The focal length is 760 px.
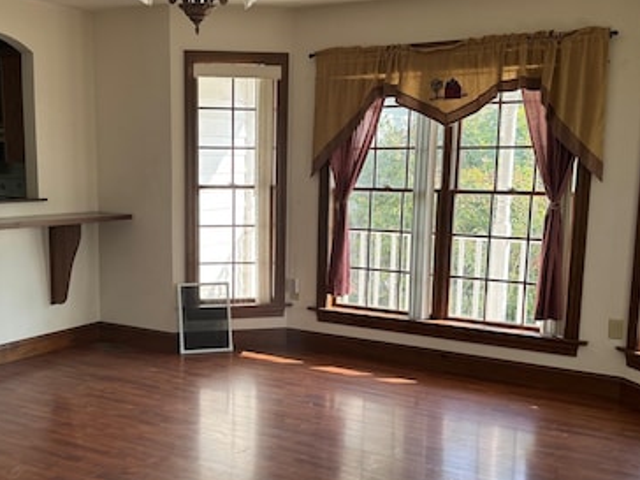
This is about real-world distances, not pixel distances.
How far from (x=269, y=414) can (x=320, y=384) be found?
0.73 metres

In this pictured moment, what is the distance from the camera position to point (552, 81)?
510cm

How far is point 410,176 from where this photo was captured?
18.7 feet

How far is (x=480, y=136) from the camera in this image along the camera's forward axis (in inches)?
215

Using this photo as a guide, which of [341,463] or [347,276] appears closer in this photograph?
[341,463]

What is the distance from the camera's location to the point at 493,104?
17.7 ft

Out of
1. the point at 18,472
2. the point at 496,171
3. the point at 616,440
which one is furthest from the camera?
the point at 496,171

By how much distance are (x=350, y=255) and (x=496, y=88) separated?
64.1 inches

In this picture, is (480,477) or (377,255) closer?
(480,477)

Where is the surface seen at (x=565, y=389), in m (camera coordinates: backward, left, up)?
(-5.22, -1.63, -1.00)

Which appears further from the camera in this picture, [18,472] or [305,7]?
[305,7]

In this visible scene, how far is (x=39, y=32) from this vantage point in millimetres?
5584

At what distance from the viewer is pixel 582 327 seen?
5.19 metres

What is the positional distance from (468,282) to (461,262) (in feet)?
0.48

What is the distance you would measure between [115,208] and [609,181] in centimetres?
361

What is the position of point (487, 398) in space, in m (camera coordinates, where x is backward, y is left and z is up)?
(-4.99, -1.07, -1.02)

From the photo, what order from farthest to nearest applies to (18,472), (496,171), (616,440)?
(496,171) > (616,440) > (18,472)

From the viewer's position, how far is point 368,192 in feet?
19.3

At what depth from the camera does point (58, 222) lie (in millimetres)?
5350

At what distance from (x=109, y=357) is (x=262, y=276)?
136cm

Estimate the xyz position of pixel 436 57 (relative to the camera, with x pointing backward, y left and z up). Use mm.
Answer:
(-5421, -792, 1252)

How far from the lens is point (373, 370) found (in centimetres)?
557

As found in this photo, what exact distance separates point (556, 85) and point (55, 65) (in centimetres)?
359
